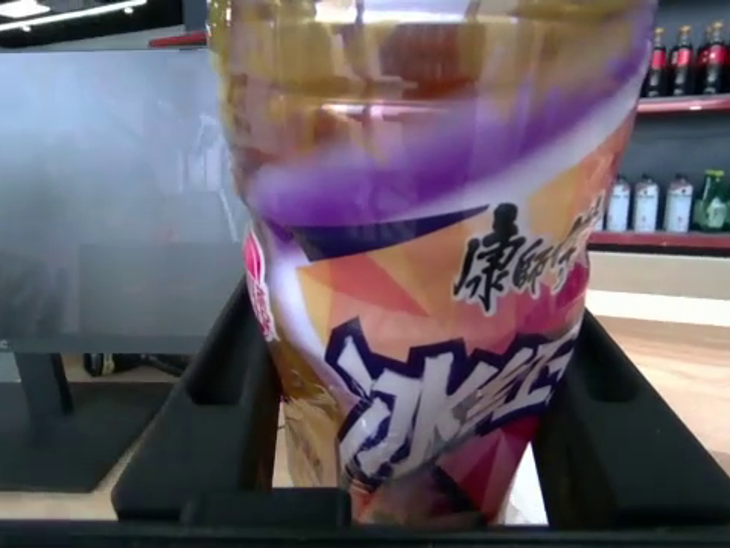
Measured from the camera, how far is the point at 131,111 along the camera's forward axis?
465mm

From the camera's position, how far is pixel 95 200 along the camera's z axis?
469mm

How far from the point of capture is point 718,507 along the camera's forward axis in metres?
0.064

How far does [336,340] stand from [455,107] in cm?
3.6

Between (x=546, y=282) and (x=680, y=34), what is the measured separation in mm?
1831

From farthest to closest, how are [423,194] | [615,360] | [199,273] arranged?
[199,273] > [615,360] > [423,194]

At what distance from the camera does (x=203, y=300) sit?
46.0 centimetres

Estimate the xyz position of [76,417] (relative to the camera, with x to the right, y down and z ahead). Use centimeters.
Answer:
(-30.9, 15.4, 52.6)

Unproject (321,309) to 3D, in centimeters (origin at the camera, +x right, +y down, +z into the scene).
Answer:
(-0.6, 0.5, 7.2)

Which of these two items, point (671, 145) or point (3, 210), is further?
point (671, 145)

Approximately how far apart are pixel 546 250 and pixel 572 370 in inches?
1.16

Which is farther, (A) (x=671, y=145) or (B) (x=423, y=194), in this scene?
(A) (x=671, y=145)

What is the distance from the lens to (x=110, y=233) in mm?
467

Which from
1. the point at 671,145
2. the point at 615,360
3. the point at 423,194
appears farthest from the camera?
the point at 671,145

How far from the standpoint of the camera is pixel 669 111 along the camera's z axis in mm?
1521

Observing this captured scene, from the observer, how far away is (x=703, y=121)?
157.5cm

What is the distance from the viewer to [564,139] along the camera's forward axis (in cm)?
6.3

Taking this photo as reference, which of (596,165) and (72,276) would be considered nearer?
(596,165)

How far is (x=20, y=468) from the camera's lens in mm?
451

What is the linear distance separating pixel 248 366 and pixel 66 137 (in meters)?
0.490

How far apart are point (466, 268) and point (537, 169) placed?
1.5cm

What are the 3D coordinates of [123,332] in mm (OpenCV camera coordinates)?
(-228, 55, 466)

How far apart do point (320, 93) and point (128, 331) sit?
1.536 ft
